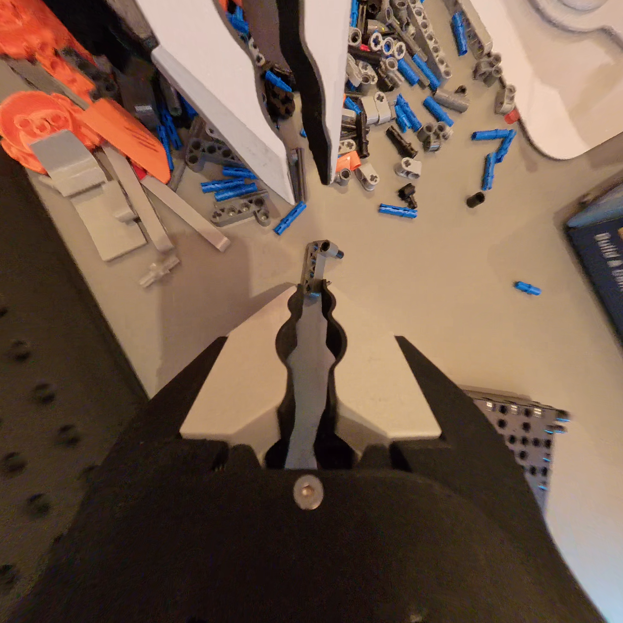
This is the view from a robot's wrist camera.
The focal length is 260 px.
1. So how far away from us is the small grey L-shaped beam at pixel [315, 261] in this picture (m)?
Close to 0.149 metres.
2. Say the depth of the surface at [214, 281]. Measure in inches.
The camera is 5.9 inches from the surface at [214, 281].
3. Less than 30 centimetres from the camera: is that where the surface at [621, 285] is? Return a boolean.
true
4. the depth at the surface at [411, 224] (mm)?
Approximately 168 millimetres.
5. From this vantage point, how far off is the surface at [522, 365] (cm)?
17.8 centimetres.
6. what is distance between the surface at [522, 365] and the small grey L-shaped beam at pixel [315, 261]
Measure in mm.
Best guess: 159 millimetres.
